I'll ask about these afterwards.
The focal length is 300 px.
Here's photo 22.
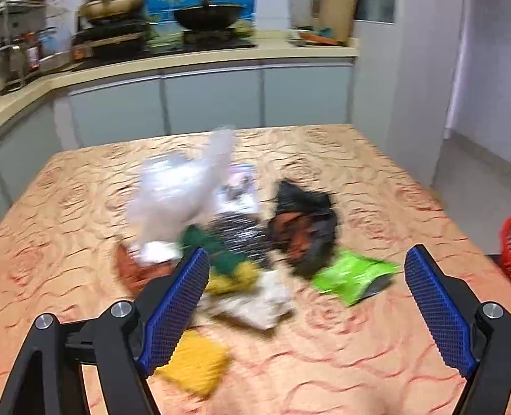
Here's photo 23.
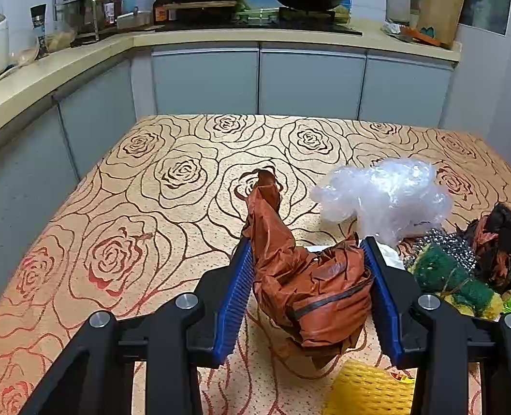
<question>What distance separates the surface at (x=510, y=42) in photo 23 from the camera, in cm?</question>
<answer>about 54.1cm</answer>
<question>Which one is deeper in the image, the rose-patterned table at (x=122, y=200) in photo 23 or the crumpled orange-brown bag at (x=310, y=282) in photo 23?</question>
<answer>the rose-patterned table</answer>
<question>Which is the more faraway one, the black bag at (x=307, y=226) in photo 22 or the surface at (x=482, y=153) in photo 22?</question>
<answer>the surface at (x=482, y=153) in photo 22</answer>
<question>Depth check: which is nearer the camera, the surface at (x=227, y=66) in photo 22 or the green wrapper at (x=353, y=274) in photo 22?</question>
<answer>the green wrapper at (x=353, y=274) in photo 22</answer>
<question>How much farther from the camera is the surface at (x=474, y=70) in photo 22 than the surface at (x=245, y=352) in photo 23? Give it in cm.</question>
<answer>146.2cm</answer>
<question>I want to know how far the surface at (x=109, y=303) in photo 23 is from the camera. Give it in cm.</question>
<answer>about 21.5cm</answer>
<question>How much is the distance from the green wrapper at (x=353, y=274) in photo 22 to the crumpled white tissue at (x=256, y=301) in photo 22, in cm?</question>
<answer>about 8.8cm</answer>
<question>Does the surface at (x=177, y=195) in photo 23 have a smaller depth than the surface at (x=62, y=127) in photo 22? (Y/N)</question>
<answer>Y</answer>
